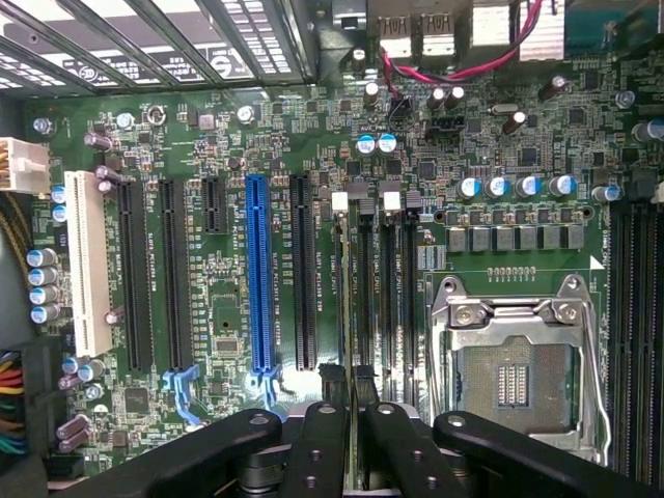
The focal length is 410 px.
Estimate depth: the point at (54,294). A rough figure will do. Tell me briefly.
About 0.20 m.

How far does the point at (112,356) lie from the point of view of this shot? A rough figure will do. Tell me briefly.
About 0.20 m from the camera.

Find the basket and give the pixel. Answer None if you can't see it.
None

